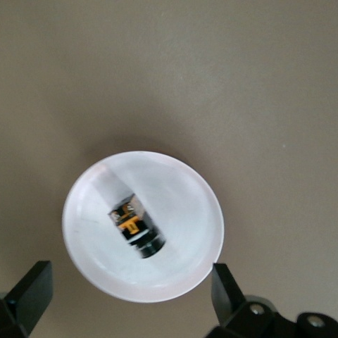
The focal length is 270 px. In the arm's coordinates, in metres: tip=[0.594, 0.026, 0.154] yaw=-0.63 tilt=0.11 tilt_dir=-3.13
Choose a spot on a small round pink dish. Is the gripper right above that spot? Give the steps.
Small round pink dish: pixel (94, 261)
Spot straight below the gripper: (153, 198)
Error right in the image ≈ -0.072 m
Error up in the image ≈ -0.078 m
Image right, in the arm's axes = (cos(yaw), sin(yaw)) = (cos(-0.63), sin(-0.63)) = (0.808, -0.589)
Image up, in the arm's axes = (-sin(yaw), cos(yaw)) = (0.589, 0.808)
Move = error right * image right + error up * image up = -0.072 * (0.808, -0.589) + (-0.078) * (0.589, 0.808) = (-0.104, -0.021) m
New position = tip + move = (0.594, 0.026) + (-0.104, -0.021) = (0.490, 0.005) m
Length of the move = sqrt((-0.104)^2 + (-0.021)^2) = 0.106 m
Lined up (within 0.02 m)? 0.106 >= 0.02, so no
